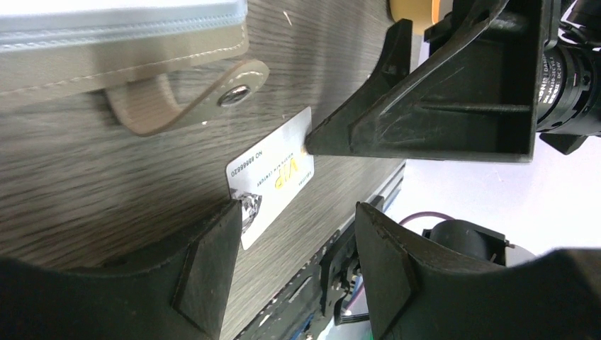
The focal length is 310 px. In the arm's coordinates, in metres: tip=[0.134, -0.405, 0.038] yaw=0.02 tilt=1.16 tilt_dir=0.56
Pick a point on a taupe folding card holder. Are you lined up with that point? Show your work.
Taupe folding card holder: at (80, 47)
Spot straight below the gripper: (249, 197)
Offset right in the picture: about -0.071 m
Offset up in the picture: about 0.072 m
Picture right, in the arm's axes = (cos(yaw), sin(yaw)) = (cos(0.02), sin(0.02)) = (1.000, 0.020)
Picture up, in the arm's axes = (-sin(yaw), cos(yaw)) = (-0.020, 1.000)
Move = offset right * picture right + offset up * picture up = -0.071 * (1.000, 0.020) + 0.072 * (-0.020, 1.000) = (-0.072, 0.071) m
Goal = tip + move = (0.134, -0.405) + (-0.072, 0.071) = (0.062, -0.334) m
Distance to move = sqrt((-0.072)^2 + 0.071^2) = 0.101 m
Lined up (within 0.02 m)? 0.101 >= 0.02, so no
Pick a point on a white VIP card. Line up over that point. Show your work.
White VIP card: at (270, 173)
Spot straight below the gripper: (249, 197)
Offset right in the picture: about 0.020 m
Offset up in the picture: about 0.006 m
Picture right, in the arm's axes = (cos(yaw), sin(yaw)) = (cos(0.02), sin(0.02)) = (1.000, 0.020)
Picture up, in the arm's axes = (-sin(yaw), cos(yaw)) = (-0.020, 1.000)
Move = offset right * picture right + offset up * picture up = 0.020 * (1.000, 0.020) + 0.006 * (-0.020, 1.000) = (0.020, 0.006) m
Goal = tip + move = (0.134, -0.405) + (0.020, 0.006) = (0.154, -0.399) m
Distance to move = sqrt(0.020^2 + 0.006^2) = 0.021 m
Lined up already (within 0.02 m)? 0.021 >= 0.02, so no
